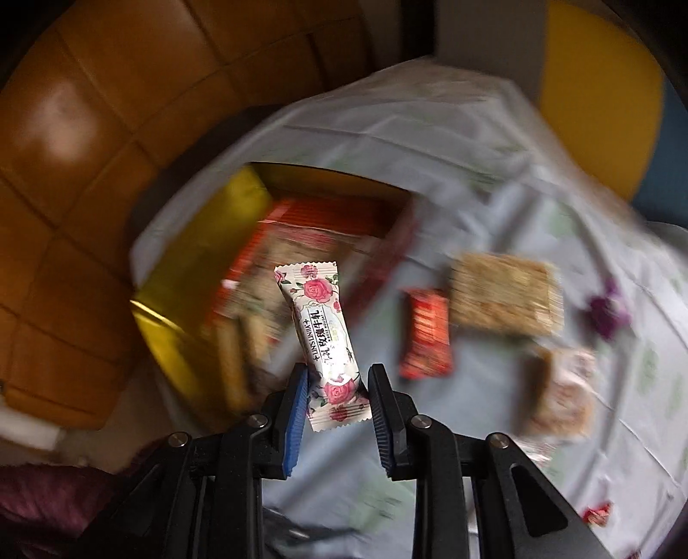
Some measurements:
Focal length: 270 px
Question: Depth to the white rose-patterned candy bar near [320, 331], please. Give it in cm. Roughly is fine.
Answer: Looks like 12 cm.

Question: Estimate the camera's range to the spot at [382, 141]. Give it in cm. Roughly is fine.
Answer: Maybe 34 cm.

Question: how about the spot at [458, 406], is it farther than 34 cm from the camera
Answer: No

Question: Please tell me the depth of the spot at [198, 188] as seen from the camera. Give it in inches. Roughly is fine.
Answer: Around 17 in.

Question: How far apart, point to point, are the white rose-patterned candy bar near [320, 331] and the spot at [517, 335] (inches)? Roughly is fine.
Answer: roughly 7 in

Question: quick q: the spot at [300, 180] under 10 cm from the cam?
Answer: No

